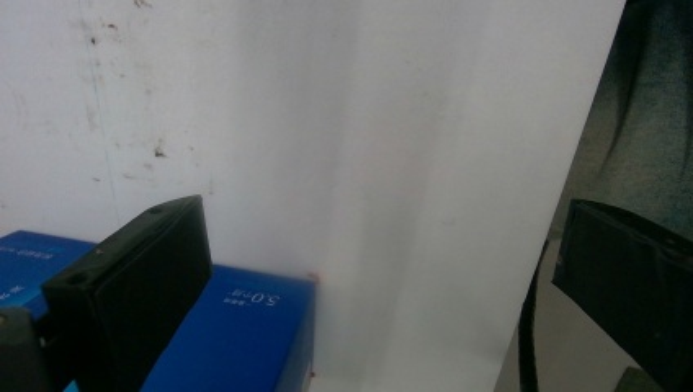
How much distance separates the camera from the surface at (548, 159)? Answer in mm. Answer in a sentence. From where the picture was taken, the surface at (548, 159) is about 201 mm away.
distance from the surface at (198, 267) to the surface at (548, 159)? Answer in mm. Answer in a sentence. The distance separating the surface at (198, 267) and the surface at (548, 159) is roughly 193 mm.
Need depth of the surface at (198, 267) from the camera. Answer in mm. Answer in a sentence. In camera coordinates, the surface at (198, 267) has a depth of 90 mm.
